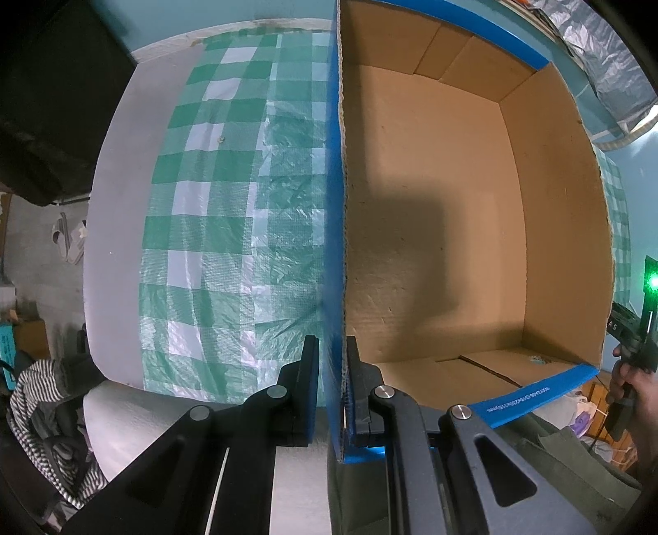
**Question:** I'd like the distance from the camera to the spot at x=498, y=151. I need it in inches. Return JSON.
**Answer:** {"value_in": 8.1}

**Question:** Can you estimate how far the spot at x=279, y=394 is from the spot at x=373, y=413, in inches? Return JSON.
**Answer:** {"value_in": 1.2}

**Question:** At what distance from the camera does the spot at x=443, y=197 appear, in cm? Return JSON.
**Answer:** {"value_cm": 20.0}

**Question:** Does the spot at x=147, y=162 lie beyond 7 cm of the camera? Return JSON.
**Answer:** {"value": true}

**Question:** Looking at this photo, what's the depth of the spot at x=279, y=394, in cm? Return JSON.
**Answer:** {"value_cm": 7.5}

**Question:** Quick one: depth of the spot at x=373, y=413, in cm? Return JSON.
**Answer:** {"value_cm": 7.1}

